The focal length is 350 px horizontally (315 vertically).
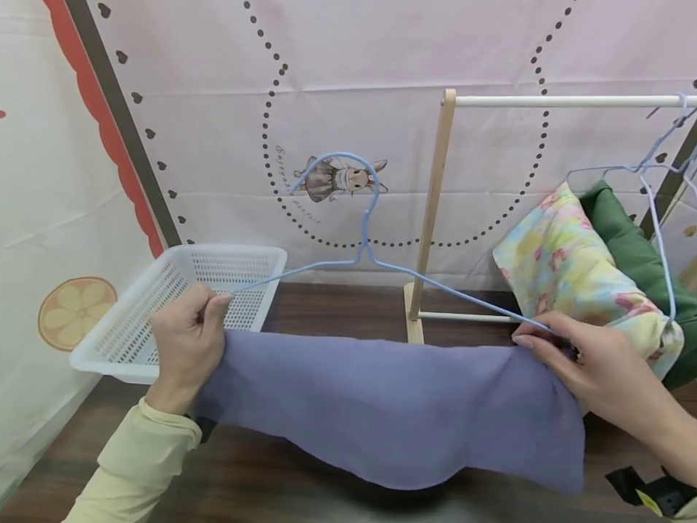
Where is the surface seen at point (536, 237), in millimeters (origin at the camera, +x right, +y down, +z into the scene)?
(333, -47, 631)

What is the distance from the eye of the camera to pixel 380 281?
761 mm

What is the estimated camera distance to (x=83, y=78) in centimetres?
52.3

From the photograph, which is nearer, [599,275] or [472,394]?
[472,394]

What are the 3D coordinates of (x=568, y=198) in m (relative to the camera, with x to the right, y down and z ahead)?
(0.373, -0.119, 0.603)

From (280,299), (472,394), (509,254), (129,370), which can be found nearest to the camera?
(472,394)

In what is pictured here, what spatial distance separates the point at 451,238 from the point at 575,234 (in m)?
0.24

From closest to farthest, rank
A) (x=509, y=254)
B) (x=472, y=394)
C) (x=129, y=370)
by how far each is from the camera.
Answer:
(x=472, y=394)
(x=129, y=370)
(x=509, y=254)

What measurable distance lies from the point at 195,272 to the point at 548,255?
691mm

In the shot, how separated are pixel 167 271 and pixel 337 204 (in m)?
0.39

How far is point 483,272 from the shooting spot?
0.76m

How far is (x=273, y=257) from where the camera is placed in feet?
2.42

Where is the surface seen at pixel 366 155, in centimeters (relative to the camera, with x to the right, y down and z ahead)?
(3.1, -20.7, 62.0)

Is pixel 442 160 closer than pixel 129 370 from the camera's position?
Yes

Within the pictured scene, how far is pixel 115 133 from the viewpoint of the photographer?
59.1 cm

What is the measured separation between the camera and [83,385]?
1.844 feet

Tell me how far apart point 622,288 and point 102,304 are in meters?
0.75

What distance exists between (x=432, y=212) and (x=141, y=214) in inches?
21.32

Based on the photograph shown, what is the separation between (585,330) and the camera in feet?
0.98

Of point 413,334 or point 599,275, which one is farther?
point 413,334

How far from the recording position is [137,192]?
2.144ft

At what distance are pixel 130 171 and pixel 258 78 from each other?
297 mm

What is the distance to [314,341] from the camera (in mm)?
366
